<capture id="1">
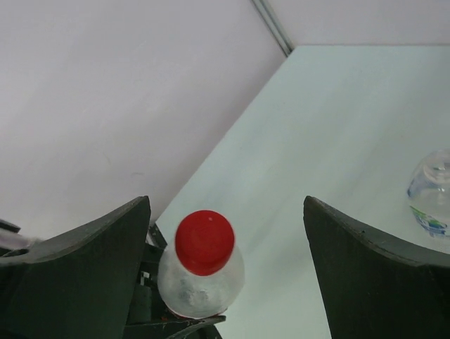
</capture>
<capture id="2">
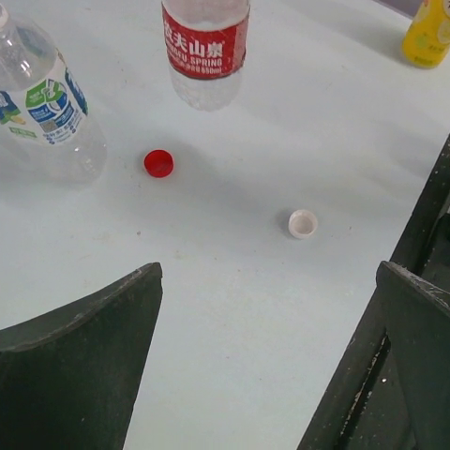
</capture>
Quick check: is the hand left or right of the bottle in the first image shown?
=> left
